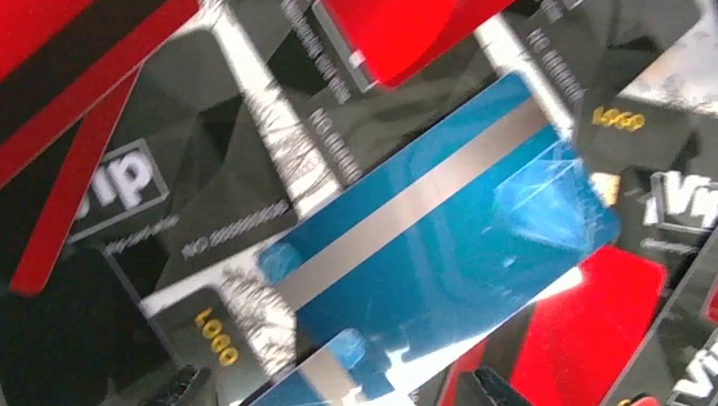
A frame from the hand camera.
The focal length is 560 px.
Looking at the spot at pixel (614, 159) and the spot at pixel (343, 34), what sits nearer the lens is the spot at pixel (343, 34).
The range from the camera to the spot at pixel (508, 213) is 15.2 cm.
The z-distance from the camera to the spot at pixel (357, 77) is 14.2 cm.
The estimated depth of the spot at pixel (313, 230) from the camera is 14.2 cm.
